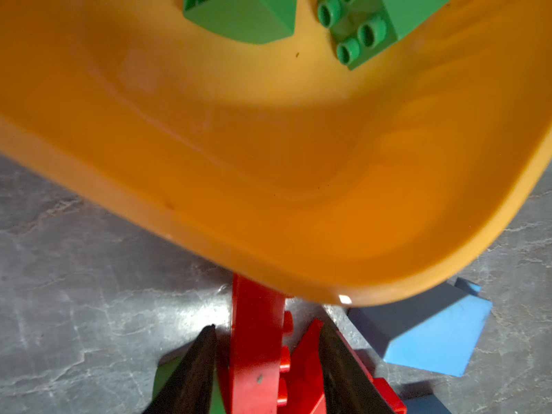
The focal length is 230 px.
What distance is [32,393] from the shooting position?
10.6cm

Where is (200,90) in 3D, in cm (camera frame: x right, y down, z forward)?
(-3.2, -4.7, 9.8)

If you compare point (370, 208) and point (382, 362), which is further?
point (382, 362)

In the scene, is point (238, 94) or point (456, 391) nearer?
point (238, 94)

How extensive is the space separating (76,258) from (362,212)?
12.5cm

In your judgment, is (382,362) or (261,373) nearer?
(261,373)

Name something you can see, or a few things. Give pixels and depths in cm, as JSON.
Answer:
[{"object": "blue sloped lego", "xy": [441, 333], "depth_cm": 11.3}, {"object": "long red lego", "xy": [253, 341], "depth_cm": 9.3}, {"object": "yellow container", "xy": [261, 161], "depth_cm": 10.8}]

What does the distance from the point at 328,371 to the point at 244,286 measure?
0.042 m

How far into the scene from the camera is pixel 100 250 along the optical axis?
0.338ft

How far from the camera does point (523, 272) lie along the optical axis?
16.2 centimetres

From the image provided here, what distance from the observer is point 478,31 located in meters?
0.094

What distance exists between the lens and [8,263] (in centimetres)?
9.6

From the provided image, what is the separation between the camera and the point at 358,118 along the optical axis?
11.4cm

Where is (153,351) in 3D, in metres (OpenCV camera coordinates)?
(-0.062, 0.068, 0.116)

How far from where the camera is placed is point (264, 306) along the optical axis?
92 millimetres

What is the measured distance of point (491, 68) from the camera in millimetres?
83

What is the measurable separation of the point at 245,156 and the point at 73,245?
85 mm

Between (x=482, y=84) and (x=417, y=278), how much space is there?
0.071 meters
